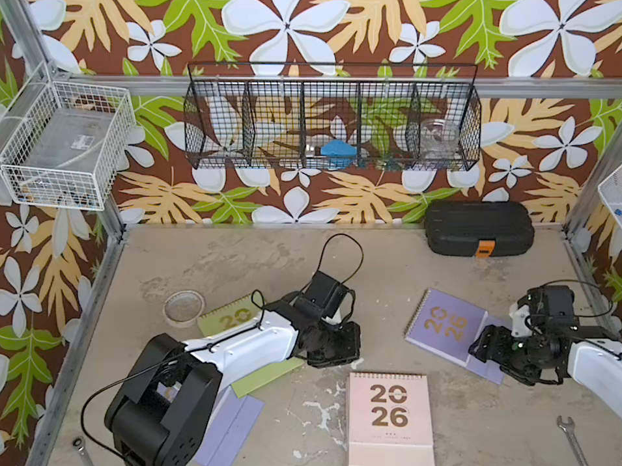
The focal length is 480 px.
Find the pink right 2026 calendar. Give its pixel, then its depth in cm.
(389, 436), 85.8 cm
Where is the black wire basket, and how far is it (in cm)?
(264, 116), 99.8 cm
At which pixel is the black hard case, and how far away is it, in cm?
(452, 228), 115.2 cm
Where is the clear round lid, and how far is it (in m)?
(182, 306), 1.084 m
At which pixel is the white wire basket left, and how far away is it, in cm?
(66, 145), 87.1 cm
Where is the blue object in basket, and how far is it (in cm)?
(339, 153), 96.2 cm
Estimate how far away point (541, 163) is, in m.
1.120
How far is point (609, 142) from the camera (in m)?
1.071
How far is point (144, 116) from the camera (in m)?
1.029
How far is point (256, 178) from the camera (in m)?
1.169
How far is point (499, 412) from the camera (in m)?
0.922
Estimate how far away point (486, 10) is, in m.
0.851
